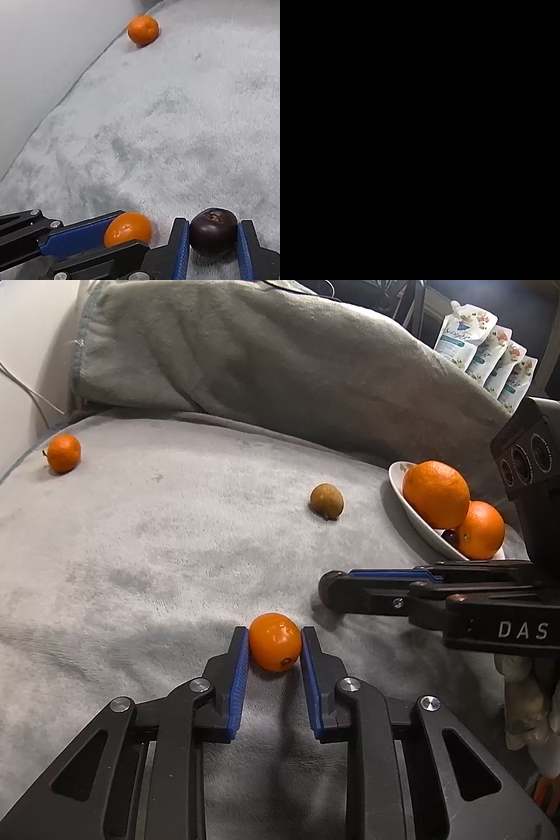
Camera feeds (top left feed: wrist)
1. Compute the depth of the dark purple plum at 213,238 in camera coordinates. I need it in mm.
About 110 millimetres.
2. How far back from the lens is point 154,83 in mm?
About 249 millimetres.
3. Estimate the extra distance from the camera to point 215,1 compared with point 122,273. I need it in mm.
About 153 millimetres.
4. Distance from camera: which is greater, the mandarin at 128,229 or point 147,118?
Point 147,118.
5. Point 4,195 is how far from the camera in mm?
About 325 millimetres.
